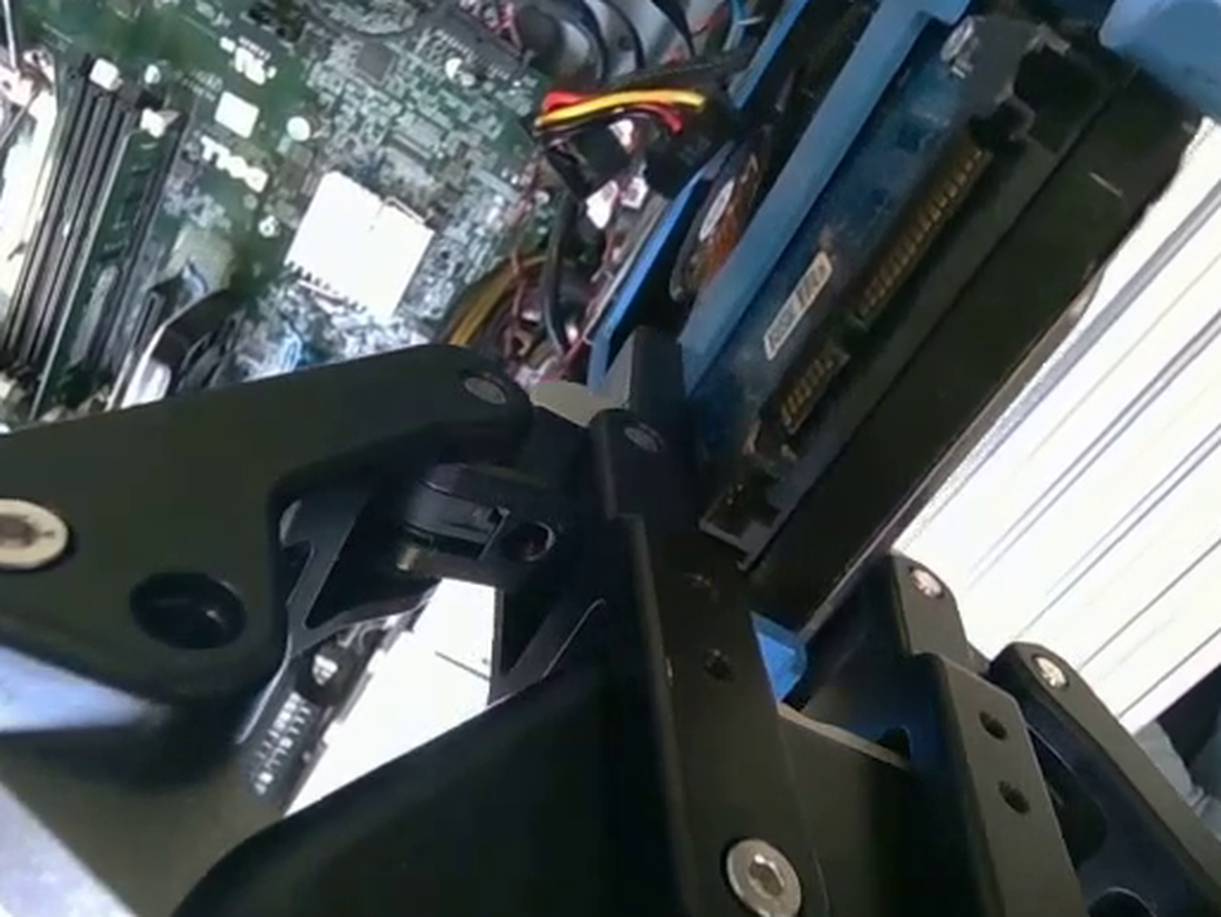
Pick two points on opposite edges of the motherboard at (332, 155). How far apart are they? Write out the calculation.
Real size ≈ 18.5 cm
Edge pixels: (41, 155), (530, 155)
Size in pixels = 530 − 41 = 489 px
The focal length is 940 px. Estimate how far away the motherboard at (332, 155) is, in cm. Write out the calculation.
Depth = focal length × real size ÷ size in pixels = 940 × 18.5 ÷ 489 = 35.6 cm
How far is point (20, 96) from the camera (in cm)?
34.2
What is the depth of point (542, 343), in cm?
31.3
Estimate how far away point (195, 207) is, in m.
0.363
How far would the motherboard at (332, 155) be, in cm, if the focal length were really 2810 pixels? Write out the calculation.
Depth = focal length × real size ÷ size in pixels = 2810 × 18.5 ÷ 489 = 106.3 cm
